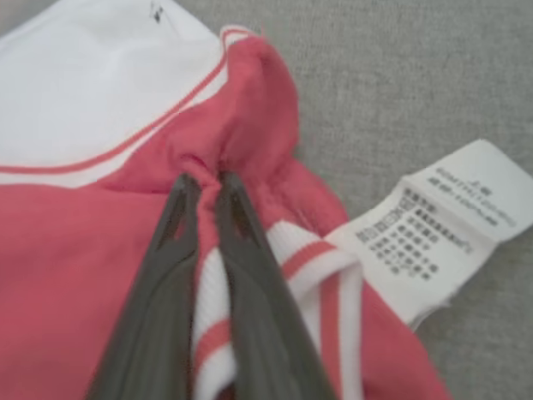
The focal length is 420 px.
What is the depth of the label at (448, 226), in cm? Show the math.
Actual span: about 3.1 cm
Edges: (404, 175), (483, 265)
Span in the image = sqrt((483 - 404)^2 + (265 - 175)^2) = 120 px
Depth = focal length * actual span / span in the image = 420 * 3.1 / 120 = 10.8 cm
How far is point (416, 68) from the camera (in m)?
0.16
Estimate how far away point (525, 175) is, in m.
0.12
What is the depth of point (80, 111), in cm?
15.8
